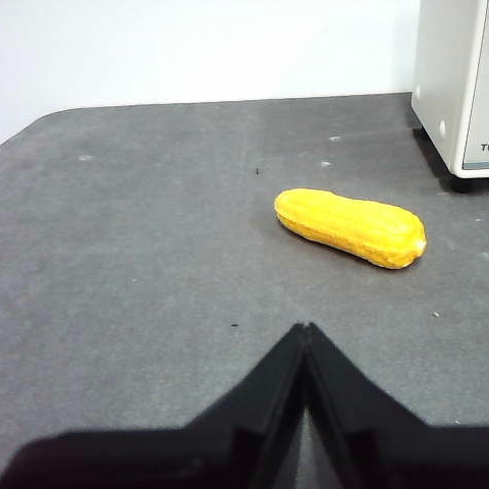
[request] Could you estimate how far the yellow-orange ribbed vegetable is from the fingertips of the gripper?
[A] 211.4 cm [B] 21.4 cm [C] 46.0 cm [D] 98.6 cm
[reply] [B] 21.4 cm
